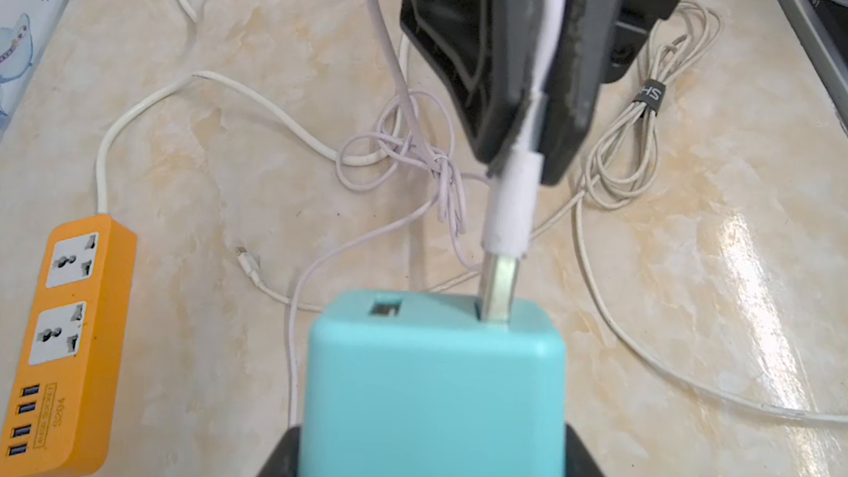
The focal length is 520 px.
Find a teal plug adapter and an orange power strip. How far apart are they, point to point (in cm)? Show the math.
Teal plug adapter: pixel (435, 393), depth ≈ 7.2 cm
Orange power strip: pixel (61, 402), depth ≈ 31.5 cm
Gap across the image ≈ 25.0 cm
Depth gap = 31.5 − 7.2 = 24.3 cm
Total distance = √(gap across the image² + depth gap²) = √(25.0² + 24.3²) = 34.9 cm
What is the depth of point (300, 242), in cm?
38.1
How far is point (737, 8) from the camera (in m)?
0.432
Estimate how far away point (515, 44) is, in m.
0.088
